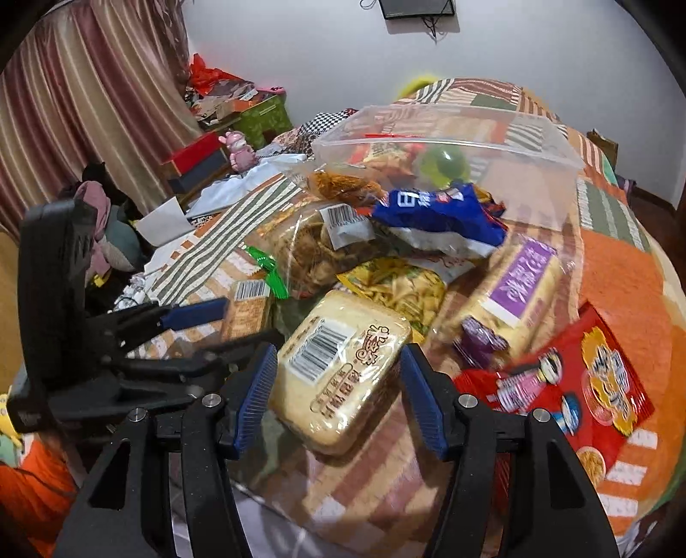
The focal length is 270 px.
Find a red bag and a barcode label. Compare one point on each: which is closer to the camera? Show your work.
Red bag: at (382, 151), depth: about 21.4 cm
Barcode label: at (319, 350), depth: about 12.1 cm
Comparison: 12.1 < 21.4
Closer to the camera: barcode label
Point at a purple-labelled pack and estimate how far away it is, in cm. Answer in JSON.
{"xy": [513, 291], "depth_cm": 12.2}
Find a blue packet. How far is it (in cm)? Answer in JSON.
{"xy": [434, 214], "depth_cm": 13.6}
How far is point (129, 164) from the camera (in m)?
1.14
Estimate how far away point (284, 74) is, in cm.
139.9
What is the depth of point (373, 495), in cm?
9.8
